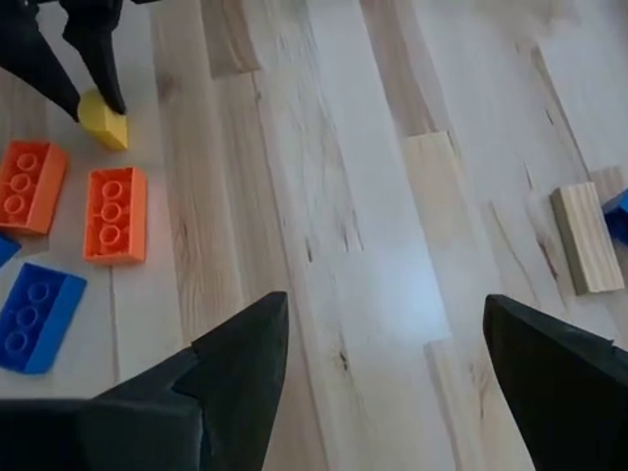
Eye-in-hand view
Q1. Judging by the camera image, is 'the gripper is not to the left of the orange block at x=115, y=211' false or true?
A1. true

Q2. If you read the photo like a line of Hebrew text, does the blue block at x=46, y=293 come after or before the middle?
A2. after

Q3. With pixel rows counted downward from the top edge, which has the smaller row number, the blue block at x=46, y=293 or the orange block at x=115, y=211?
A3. the orange block

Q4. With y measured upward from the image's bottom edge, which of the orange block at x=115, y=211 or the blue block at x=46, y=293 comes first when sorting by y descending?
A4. the orange block

